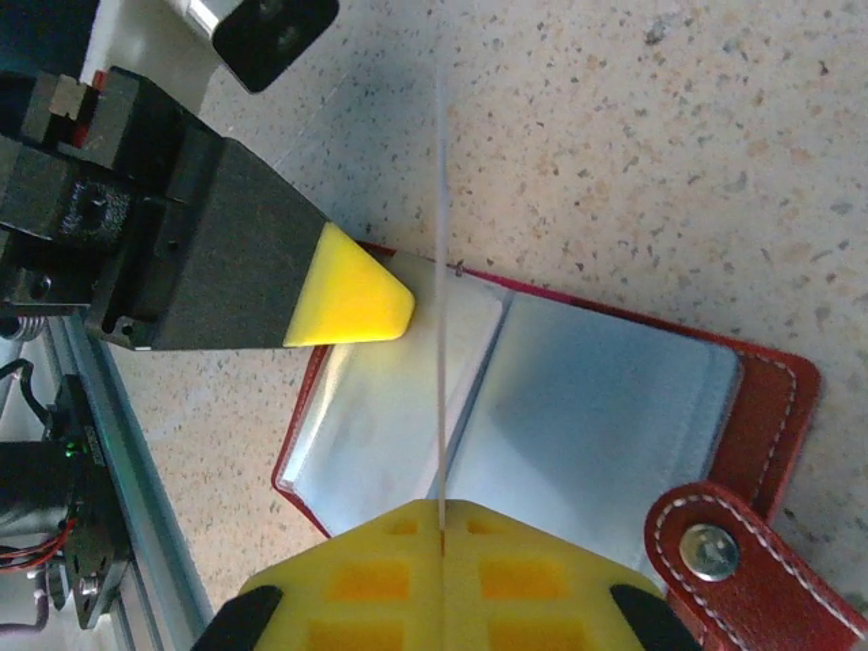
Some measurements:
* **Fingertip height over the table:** 5.6 cm
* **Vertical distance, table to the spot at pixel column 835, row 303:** 0.0 cm
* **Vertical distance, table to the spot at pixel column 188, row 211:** 7.5 cm
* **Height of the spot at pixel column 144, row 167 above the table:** 8.7 cm
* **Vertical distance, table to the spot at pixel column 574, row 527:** 1.5 cm
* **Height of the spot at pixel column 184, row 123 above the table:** 7.8 cm
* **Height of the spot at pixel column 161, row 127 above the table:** 8.5 cm
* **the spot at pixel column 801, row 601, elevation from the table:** 1.7 cm
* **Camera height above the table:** 13.0 cm
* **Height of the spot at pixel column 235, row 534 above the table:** 0.0 cm
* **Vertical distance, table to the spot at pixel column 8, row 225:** 11.1 cm
